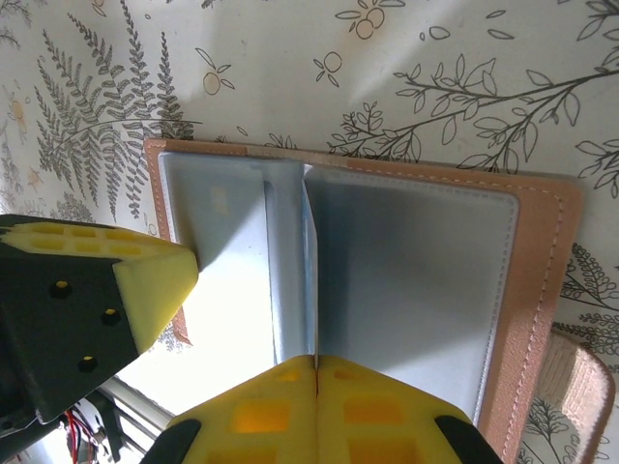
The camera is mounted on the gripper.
Q: Calculate the gripper-frame translation, excluding approach, that aligns the gripper with the holder seen at (x=537, y=290).
A. 55 mm to the left, 19 mm up
B. 55 mm to the right, 19 mm up
A: B. 55 mm to the right, 19 mm up
Q: Horizontal and vertical move so the jaws point at the thin sheet seen at (x=310, y=261)?
A: 1 mm to the left, 8 mm up
Q: Estimate depth: the holder seen at (x=537, y=290).
A. 341 mm
B. 49 mm
C. 93 mm
D. 178 mm
A: C. 93 mm
Q: How far away along the pointing direction is the thin sheet seen at (x=310, y=261) from the gripper fingertips?
A. 86 mm
B. 173 mm
C. 43 mm
A: C. 43 mm
